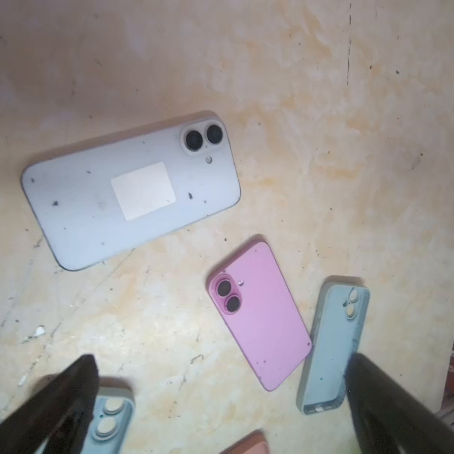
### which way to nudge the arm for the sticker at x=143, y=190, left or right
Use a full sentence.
The side of the gripper that the sticker at x=143, y=190 is on is the left.

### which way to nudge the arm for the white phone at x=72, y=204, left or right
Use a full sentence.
The side of the gripper that the white phone at x=72, y=204 is on is the left.

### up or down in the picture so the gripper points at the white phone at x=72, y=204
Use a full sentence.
In the gripper's camera frame, the direction toward the white phone at x=72, y=204 is up.

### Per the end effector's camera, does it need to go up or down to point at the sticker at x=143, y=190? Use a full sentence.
To face the sticker at x=143, y=190 head-on, the arm should shift in its camera frame up.

